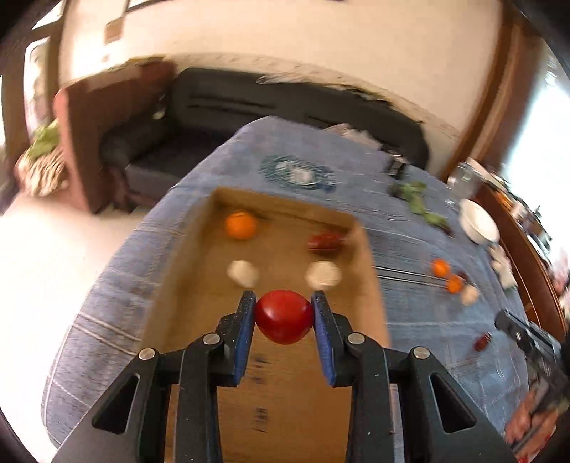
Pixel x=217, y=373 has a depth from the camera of 6.4 cm.
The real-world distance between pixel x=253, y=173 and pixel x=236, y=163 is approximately 4.2 cm.
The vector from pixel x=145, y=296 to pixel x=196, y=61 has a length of 180.6 cm.
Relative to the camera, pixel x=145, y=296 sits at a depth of 18.1 cm.
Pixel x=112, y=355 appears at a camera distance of 13.0 cm.
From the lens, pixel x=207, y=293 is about 20.7 cm away.
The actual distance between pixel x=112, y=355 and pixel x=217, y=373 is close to 15.8 cm.
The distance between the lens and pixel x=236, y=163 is 38.5 cm.
